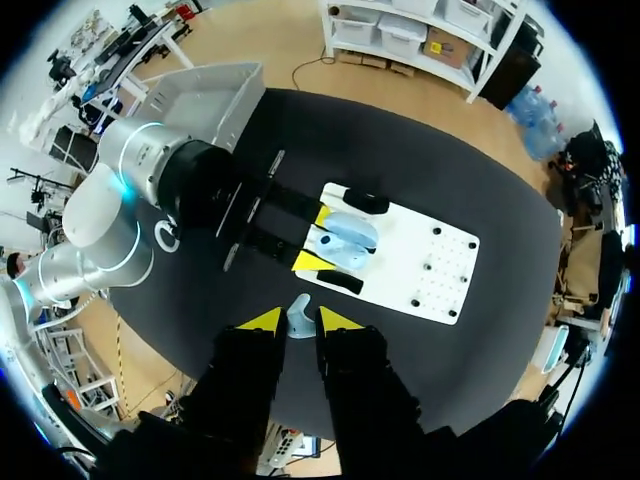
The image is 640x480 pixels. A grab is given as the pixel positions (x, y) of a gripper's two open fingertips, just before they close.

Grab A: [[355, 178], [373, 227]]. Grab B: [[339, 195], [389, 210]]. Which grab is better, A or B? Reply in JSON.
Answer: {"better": "B", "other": "blocked"}

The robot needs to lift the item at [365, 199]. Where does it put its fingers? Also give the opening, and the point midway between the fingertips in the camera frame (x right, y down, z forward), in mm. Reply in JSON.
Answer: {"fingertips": [[340, 193], [388, 214]], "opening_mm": 81, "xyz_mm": [87, -46, 314]}

